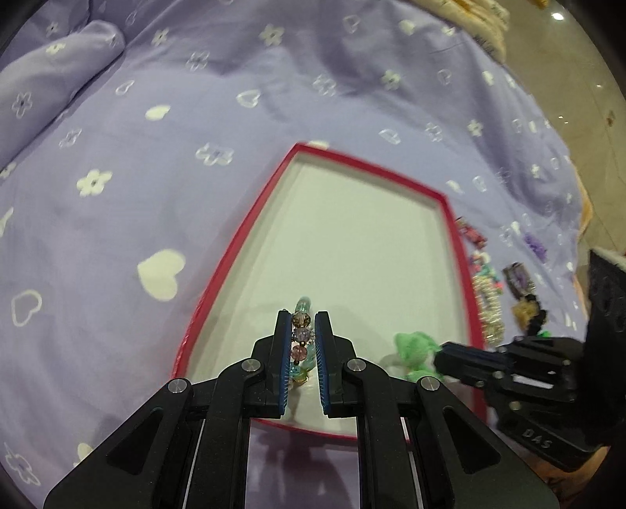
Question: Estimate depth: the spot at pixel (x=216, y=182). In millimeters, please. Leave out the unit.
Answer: 218

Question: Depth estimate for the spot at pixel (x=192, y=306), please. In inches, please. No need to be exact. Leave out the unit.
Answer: 6

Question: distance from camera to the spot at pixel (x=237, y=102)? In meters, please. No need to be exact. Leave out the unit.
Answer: 0.30

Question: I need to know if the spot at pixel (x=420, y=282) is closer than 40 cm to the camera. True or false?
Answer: true

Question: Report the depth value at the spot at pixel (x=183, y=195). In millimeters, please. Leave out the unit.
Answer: 197

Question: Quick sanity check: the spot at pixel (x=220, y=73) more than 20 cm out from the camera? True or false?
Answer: true

